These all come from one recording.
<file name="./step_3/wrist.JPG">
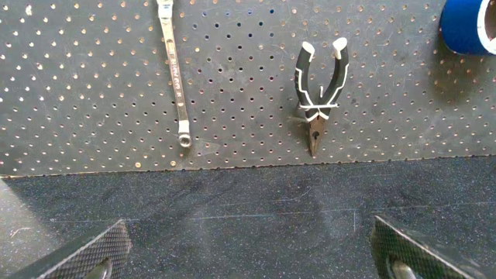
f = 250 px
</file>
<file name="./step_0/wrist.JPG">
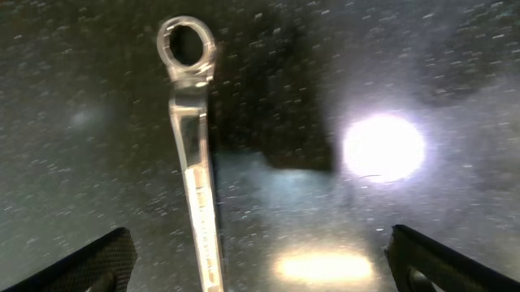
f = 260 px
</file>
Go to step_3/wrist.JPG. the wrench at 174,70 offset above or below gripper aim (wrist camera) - Up 0.014 metres
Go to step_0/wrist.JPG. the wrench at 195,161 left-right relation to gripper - Left
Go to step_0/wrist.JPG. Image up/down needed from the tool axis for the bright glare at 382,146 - Up
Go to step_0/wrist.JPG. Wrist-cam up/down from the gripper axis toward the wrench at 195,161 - Up
